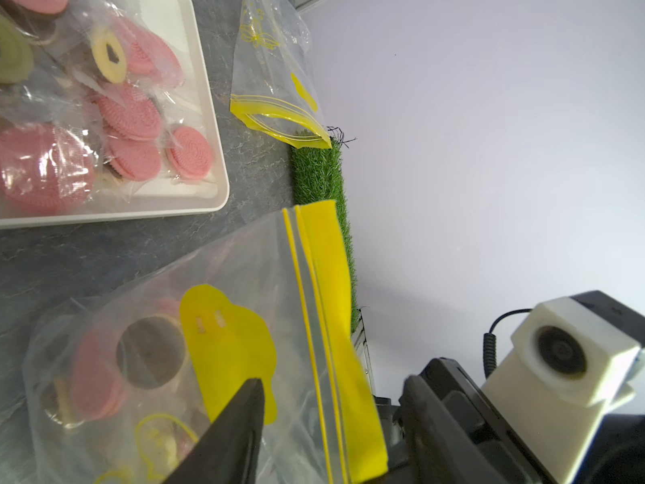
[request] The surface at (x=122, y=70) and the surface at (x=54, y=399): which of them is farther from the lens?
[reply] the surface at (x=122, y=70)
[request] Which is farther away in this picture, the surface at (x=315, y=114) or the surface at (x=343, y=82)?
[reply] the surface at (x=343, y=82)
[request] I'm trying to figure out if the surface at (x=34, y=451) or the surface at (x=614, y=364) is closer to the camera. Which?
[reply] the surface at (x=614, y=364)
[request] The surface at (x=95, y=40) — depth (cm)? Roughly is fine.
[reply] around 17cm
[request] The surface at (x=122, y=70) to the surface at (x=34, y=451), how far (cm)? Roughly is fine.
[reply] around 22cm
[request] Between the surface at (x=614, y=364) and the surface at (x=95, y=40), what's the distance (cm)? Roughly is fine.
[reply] around 29cm
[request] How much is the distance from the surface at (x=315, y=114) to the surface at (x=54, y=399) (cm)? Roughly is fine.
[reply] around 40cm
